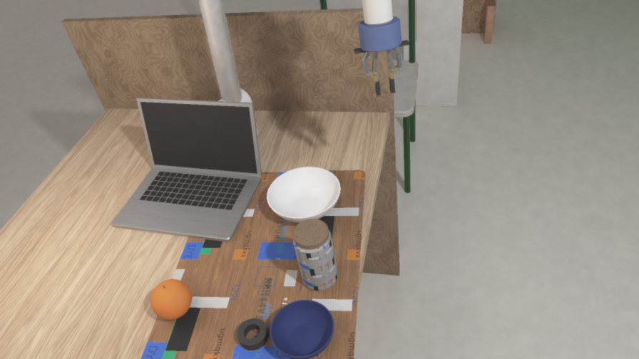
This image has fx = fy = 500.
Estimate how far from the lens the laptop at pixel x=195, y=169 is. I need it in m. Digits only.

1.36

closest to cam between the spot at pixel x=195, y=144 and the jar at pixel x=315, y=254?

jar at pixel x=315, y=254

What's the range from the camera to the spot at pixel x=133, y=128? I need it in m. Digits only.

1.59

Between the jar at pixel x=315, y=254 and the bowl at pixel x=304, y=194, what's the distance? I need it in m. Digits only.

0.32

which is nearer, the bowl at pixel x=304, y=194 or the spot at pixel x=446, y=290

bowl at pixel x=304, y=194

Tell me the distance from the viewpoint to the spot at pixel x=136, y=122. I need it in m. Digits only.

1.61

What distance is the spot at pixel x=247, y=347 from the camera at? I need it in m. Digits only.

0.95

